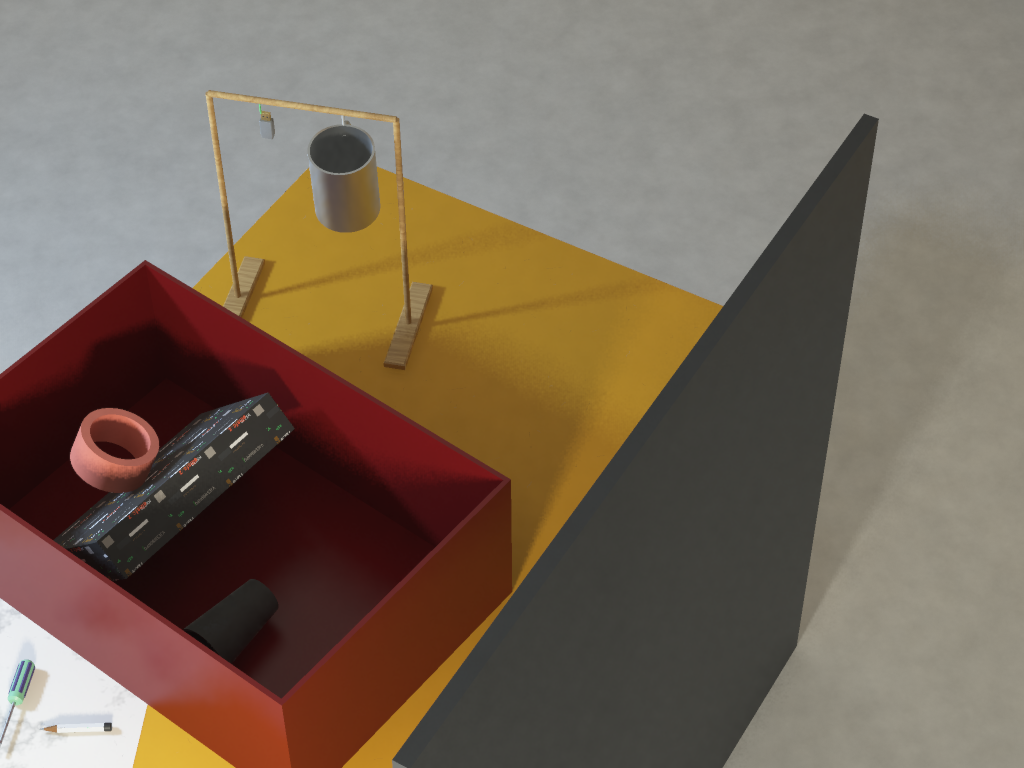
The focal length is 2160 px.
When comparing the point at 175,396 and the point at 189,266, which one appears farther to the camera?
the point at 189,266

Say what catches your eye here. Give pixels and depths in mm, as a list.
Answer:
- box (176,486): 2604 mm

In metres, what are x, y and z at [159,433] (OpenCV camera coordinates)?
(-0.469, 0.066, 2.880)

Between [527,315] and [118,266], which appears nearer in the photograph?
[527,315]

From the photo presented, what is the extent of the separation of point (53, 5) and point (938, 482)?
2.176 metres

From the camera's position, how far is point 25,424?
2.738 meters

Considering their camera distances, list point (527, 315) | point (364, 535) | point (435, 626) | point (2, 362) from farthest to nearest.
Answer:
point (2, 362) > point (527, 315) > point (364, 535) > point (435, 626)

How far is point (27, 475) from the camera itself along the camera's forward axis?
9.162ft

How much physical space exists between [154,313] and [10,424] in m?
0.255

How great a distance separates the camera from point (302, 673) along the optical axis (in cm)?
262.0

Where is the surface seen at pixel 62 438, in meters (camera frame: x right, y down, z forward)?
(-0.585, 0.071, 2.817)

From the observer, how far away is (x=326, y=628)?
8.742 feet

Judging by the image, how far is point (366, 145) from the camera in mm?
2763

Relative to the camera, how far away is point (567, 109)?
4.399 metres

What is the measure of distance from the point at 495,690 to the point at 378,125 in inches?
92.31

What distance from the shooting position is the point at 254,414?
8.783 feet

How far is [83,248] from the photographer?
413.7cm

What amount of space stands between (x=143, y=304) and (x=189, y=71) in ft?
5.778
